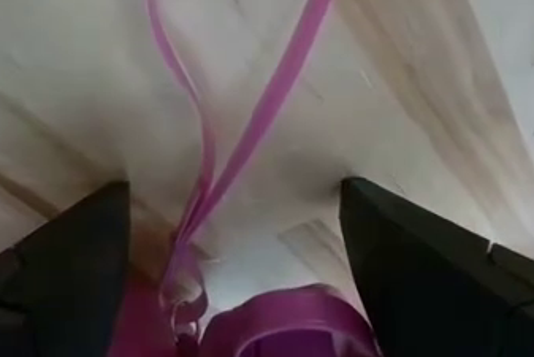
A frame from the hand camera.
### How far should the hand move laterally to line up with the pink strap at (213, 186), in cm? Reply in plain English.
The lateral shift required before the jaws line up with the pink strap at (213, 186) is 0.8cm to the left.

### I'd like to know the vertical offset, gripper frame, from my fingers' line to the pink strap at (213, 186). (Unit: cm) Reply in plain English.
For the arm to point straight at the pink strap at (213, 186), its up/down shift in the gripper's own frame is 0.5cm up.

